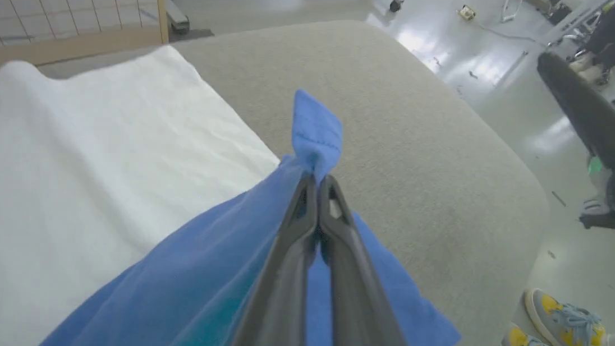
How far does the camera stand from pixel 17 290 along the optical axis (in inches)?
6.04

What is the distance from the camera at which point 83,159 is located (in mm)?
207

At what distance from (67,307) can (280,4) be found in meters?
1.243

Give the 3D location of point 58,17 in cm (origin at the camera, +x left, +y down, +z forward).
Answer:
(56.9, -35.5, 59.0)

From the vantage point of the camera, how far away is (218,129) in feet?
0.851

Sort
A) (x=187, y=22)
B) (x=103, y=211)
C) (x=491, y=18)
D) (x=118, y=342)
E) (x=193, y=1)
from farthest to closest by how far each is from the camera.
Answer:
(x=491, y=18) → (x=193, y=1) → (x=187, y=22) → (x=103, y=211) → (x=118, y=342)

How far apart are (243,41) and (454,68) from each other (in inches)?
55.28

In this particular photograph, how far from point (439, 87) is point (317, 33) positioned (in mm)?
210

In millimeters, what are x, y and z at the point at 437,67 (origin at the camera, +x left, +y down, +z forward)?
(-651, -531, 1354)

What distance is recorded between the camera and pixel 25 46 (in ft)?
1.952

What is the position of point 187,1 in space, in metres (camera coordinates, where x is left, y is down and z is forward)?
(0.426, -0.609, 0.949)

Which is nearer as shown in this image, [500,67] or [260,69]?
[260,69]

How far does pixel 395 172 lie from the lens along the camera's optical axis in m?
0.294

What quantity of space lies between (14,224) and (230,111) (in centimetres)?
18.3

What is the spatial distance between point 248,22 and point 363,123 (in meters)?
0.866

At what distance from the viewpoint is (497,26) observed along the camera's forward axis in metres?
1.944

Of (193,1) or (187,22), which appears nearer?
(187,22)

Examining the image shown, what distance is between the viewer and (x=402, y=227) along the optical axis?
0.260 metres

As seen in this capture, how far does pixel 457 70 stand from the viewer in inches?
55.17

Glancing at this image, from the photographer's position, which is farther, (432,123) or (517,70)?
(517,70)

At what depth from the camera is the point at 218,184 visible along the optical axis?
229mm

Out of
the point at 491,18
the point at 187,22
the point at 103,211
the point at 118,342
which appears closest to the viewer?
the point at 118,342

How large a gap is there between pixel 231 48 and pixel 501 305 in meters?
0.403
